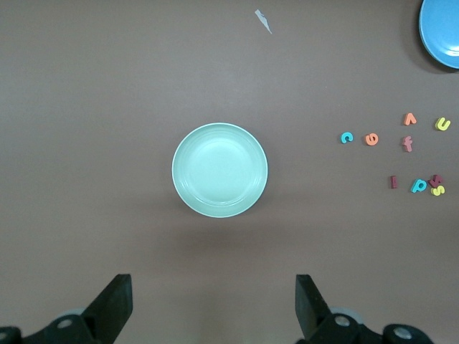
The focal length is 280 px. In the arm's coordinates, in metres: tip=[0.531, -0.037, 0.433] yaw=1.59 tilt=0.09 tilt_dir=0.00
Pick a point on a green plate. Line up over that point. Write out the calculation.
Green plate: pixel (219, 170)
Going straight down, the gripper lands at: (227, 167)
Error right in the image ≈ -0.017 m
Error up in the image ≈ -0.005 m
Image right, in the arm's axes = (cos(yaw), sin(yaw)) = (cos(1.59), sin(1.59)) = (-0.019, 1.000)
Image up, in the arm's axes = (-sin(yaw), cos(yaw)) = (-1.000, -0.019)
Move = error right × image right + error up × image up = -0.017 × (-0.019, 1.000) + (-0.005) × (-1.000, -0.019) = (0.005, -0.017) m
Goal = tip + move = (0.531, -0.037) + (0.005, -0.017) = (0.536, -0.054) m
Distance to move = √(0.005² + (-0.017)²) = 0.018 m
Lined up already (within 0.02 m)? 0.018 < 0.02, so yes
